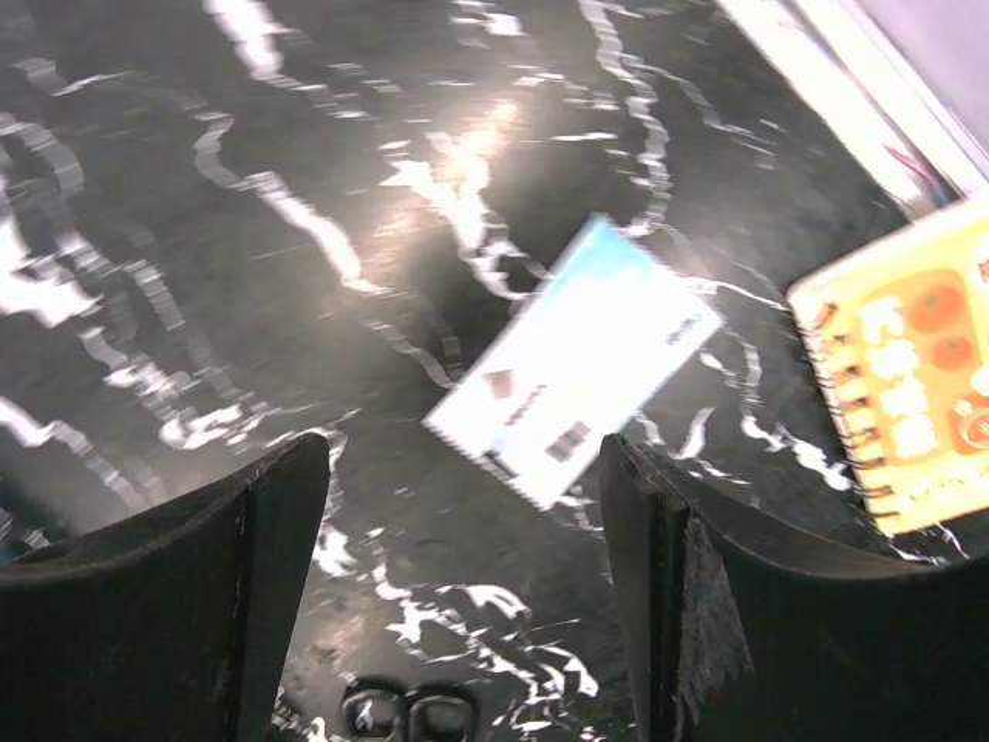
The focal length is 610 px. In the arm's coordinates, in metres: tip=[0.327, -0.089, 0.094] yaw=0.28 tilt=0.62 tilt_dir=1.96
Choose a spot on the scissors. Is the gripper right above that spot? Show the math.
Scissors: pixel (379, 710)
Spot straight below the gripper: (483, 365)
Gap right in the image ~ -0.046 m
Gap up in the image ~ -0.164 m
Image right, in the arm's axes = (cos(yaw), sin(yaw)) = (cos(0.28), sin(0.28)) = (0.961, 0.276)
Image up, in the arm's axes = (-sin(yaw), cos(yaw)) = (-0.276, 0.961)
Move = gap right * image right + gap up * image up = -0.046 * (0.961, 0.276) + (-0.164) * (-0.276, 0.961) = (0.001, -0.170) m
New position = tip + move = (0.327, -0.089) + (0.001, -0.170) = (0.328, -0.259) m
Length of the move = sqrt(0.001**2 + (-0.170)**2) = 0.170 m
Lined up (within 0.02 m)? 0.170 >= 0.02, so no
